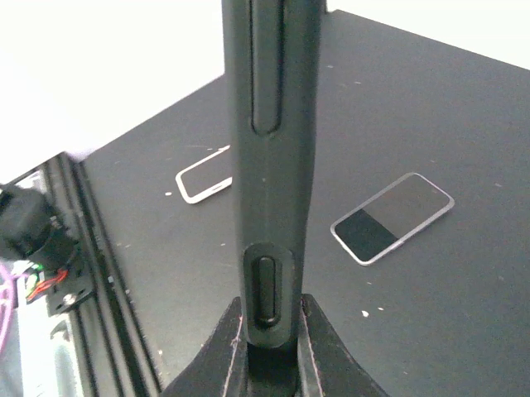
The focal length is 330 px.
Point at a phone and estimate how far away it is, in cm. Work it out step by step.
Pixel: (411, 203)
Endpoints: (344, 249), (437, 186)
Size in the image = √((437 - 344)² + (249 - 186)²) = 112 px
Real size ≈ 15.0 cm
Distance from the camera = focal length × real size / size in the image = 330 × 15.0 / 112 = 44.2 cm
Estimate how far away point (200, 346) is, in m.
0.39
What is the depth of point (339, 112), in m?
0.57
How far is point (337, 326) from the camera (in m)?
0.36
